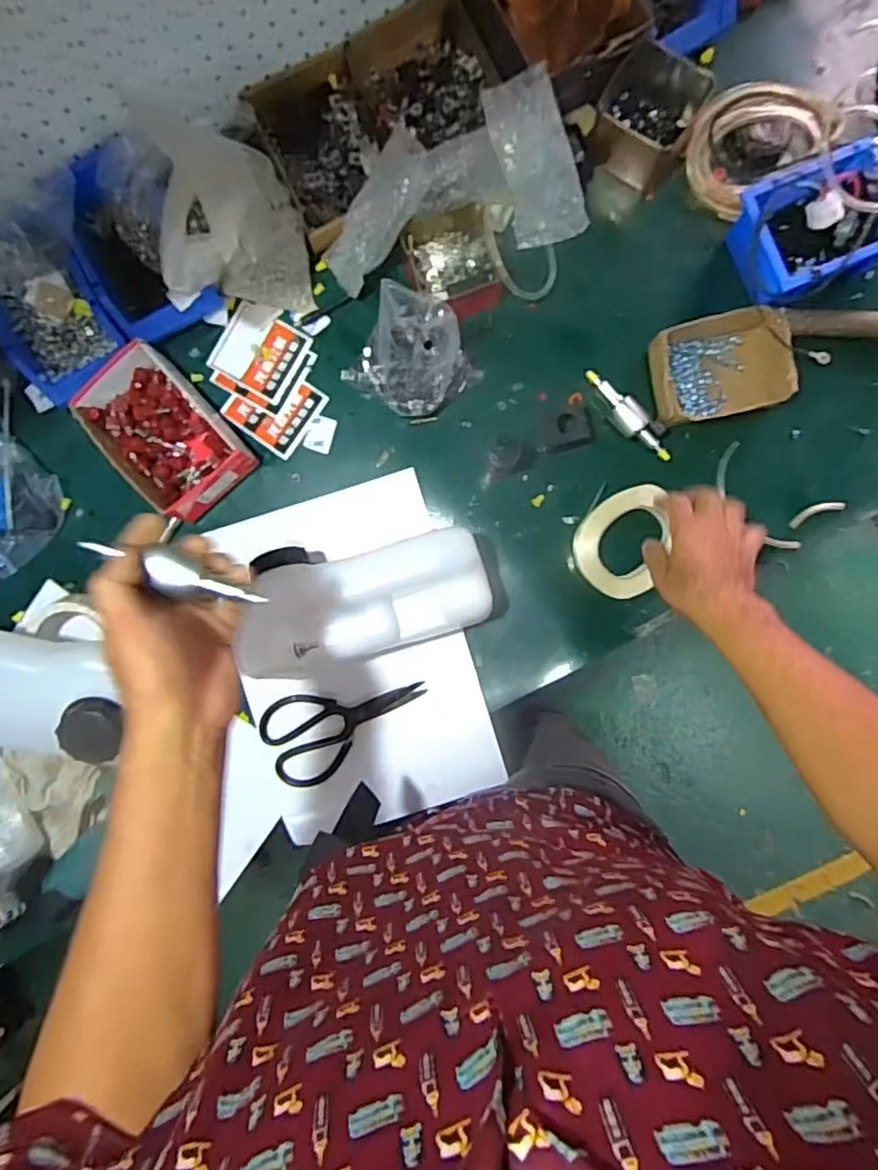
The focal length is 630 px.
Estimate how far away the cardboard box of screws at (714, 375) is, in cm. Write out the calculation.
Edges: (650, 382), (793, 351)
Real size ≈ 16.3 cm
Apparent size = sqrt((793 - 650)^2 + (382 - 351)^2) = 146 px
Depth = focal length * real size / apparent size = 630 * 16.3 / 146 = 70.3 cm
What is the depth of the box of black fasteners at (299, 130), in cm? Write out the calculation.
Edges: (250, 86), (326, 251)
Real size ≈ 20.8 cm
Apparent size = sqrt((326 - 250)^2 + (251 - 86)^2) = 182 px
Depth = focal length * real size / apparent size = 630 * 20.8 / 182 = 72.0 cm
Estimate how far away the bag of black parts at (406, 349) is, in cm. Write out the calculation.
Edges: (439, 297), (391, 411)
Real size ≈ 13.8 cm
Apparent size = sqrt((439 - 391)^2 + (411 - 297)^2) = 124 px
Depth = focal length * real size / apparent size = 630 * 13.8 / 124 = 70.1 cm
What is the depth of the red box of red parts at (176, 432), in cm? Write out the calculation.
Edges: (102, 368), (221, 500)
Real size ≈ 20.6 cm
Apparent size = sqrt((221 - 102)^2 + (500 - 368)^2) = 178 px
Depth = focal length * real size / apparent size = 630 * 20.6 / 178 = 72.9 cm
